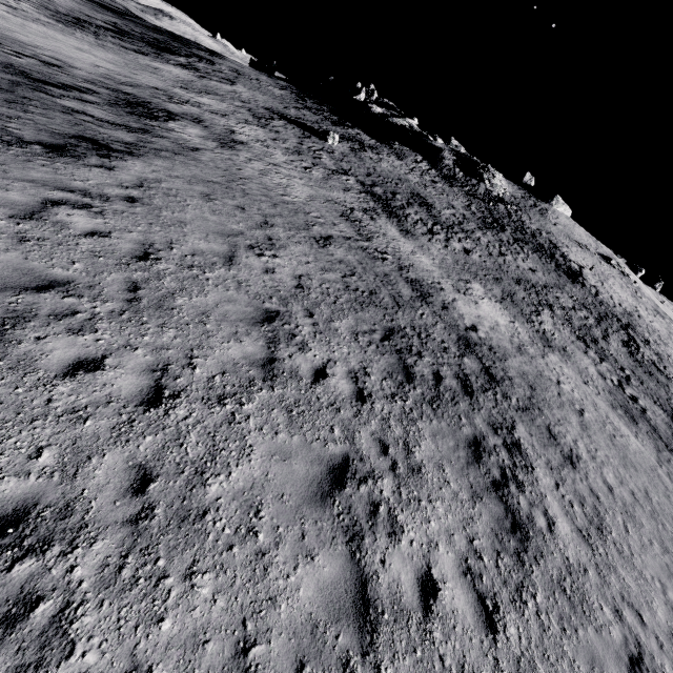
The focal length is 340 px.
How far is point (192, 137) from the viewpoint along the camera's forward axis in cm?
1702

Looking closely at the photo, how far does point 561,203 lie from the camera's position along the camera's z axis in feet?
201

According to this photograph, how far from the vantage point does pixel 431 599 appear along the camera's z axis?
4.64 m

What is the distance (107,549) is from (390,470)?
4301mm

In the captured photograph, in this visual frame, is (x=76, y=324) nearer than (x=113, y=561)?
No

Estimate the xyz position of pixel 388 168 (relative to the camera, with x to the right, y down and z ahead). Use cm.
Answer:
(557, -1796, 3603)

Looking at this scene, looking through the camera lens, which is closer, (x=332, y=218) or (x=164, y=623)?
(x=164, y=623)

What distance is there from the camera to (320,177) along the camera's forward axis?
934 inches

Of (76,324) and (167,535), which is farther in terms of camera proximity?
(76,324)

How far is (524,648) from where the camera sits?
15.7 ft

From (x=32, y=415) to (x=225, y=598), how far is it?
3.09 m

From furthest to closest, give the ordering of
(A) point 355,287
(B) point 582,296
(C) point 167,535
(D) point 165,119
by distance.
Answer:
(B) point 582,296 > (D) point 165,119 > (A) point 355,287 > (C) point 167,535

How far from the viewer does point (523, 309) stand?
21.2 meters

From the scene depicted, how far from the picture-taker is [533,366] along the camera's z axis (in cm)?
1440

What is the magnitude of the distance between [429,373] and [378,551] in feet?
18.7

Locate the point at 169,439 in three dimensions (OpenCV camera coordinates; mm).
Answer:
(-2287, 1407, 4617)

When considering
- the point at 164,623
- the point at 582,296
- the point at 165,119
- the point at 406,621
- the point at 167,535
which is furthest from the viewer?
the point at 582,296

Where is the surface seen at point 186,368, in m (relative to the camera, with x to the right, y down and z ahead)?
(-2.54, 0.54, 5.70)

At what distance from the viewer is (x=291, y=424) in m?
5.88

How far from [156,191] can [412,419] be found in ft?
32.9

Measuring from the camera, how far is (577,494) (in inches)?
339

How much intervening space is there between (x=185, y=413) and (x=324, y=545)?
8.90ft

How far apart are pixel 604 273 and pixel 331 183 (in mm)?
38211
